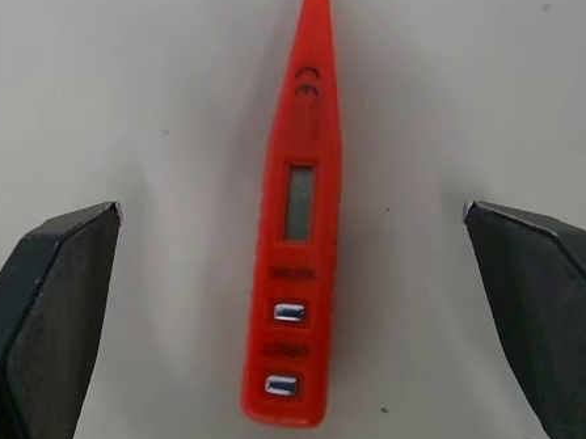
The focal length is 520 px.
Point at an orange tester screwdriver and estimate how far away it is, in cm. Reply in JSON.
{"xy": [295, 219], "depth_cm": 10.7}
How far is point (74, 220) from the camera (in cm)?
8.6
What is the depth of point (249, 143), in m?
0.125
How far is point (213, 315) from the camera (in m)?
0.116
